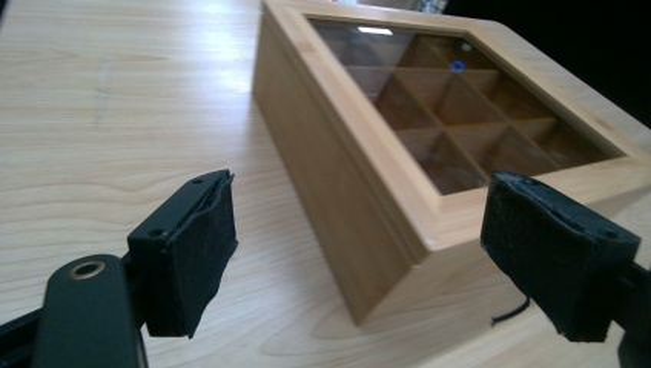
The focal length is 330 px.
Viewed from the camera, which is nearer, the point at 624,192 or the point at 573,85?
the point at 624,192

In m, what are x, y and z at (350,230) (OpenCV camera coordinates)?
(0.014, 0.026, 0.185)

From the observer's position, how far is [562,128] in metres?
0.266

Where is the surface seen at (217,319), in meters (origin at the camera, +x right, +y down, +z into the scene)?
(-0.057, 0.071, 0.175)

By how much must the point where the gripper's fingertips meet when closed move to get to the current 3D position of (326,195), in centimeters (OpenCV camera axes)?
(-0.9, -0.1, 9.2)

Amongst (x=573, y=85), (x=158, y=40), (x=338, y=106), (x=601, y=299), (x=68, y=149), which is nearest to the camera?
(x=601, y=299)

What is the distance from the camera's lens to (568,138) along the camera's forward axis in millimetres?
262

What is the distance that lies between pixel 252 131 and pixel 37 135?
143 millimetres

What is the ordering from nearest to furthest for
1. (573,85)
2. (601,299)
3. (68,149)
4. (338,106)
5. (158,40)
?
(601,299), (338,106), (68,149), (158,40), (573,85)

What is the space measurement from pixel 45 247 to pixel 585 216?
229mm

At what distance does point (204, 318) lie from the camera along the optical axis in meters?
0.174

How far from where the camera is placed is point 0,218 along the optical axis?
0.178m

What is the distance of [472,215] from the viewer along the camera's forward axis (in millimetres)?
152

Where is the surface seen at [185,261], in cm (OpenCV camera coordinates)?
(-2.9, 1.6, 6.9)

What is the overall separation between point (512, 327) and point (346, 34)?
0.257 metres

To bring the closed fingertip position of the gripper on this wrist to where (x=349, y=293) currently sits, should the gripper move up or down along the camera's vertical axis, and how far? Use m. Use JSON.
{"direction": "down", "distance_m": 0.056}

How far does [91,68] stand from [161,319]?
293mm

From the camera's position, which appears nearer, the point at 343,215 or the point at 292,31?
the point at 343,215

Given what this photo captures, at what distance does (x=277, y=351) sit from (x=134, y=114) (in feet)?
0.669

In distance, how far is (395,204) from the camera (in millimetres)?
148

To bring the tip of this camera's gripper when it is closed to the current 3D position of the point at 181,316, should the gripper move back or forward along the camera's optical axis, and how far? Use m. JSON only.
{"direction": "back", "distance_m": 0.046}

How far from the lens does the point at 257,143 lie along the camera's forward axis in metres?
0.270

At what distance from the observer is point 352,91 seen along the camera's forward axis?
20.0cm

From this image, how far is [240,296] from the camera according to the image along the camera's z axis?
18.6 cm

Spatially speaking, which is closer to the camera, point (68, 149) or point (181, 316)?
point (181, 316)

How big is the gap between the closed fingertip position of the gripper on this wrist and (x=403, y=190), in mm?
46

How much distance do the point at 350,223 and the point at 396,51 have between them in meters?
0.208
